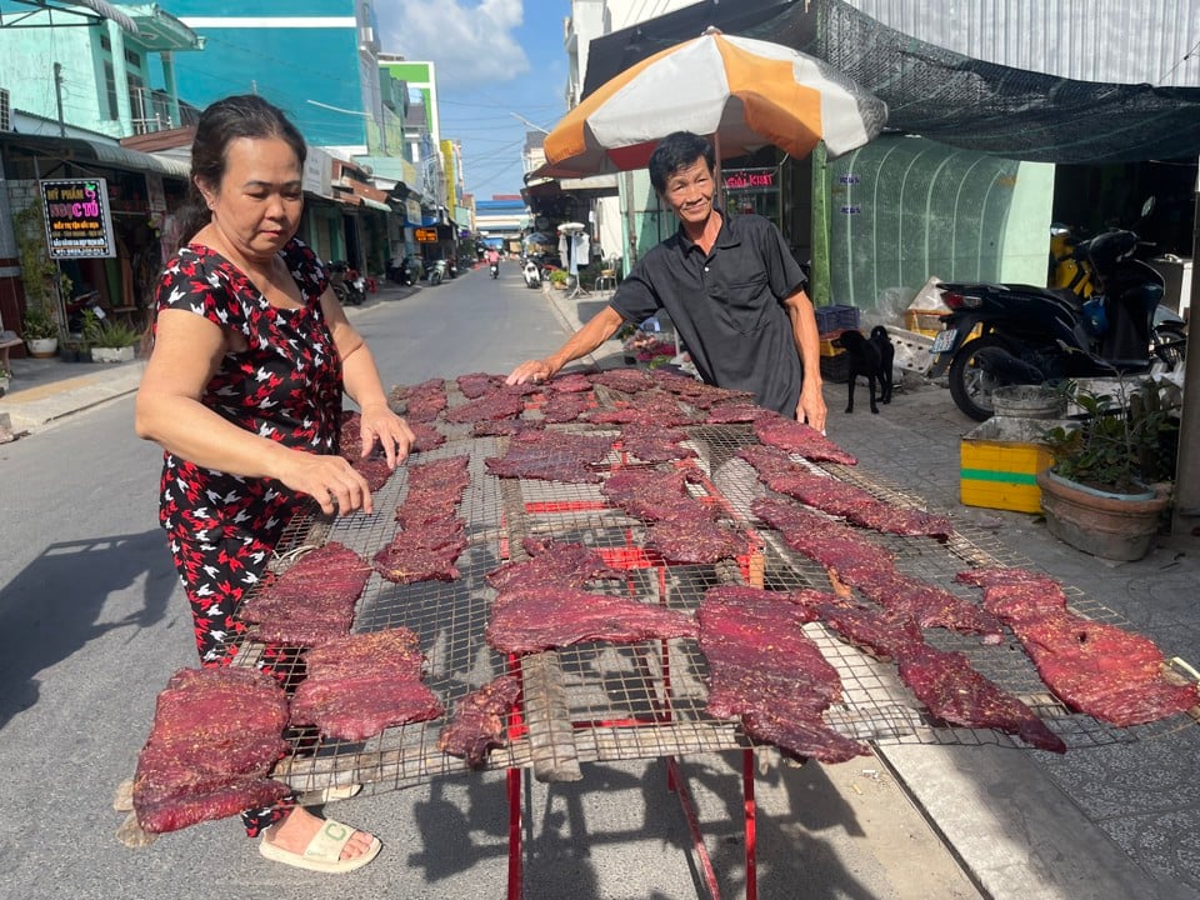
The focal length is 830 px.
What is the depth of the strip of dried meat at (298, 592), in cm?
200.2
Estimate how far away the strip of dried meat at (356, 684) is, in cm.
164.5
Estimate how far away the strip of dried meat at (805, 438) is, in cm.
302.5
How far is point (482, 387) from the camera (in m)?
4.520
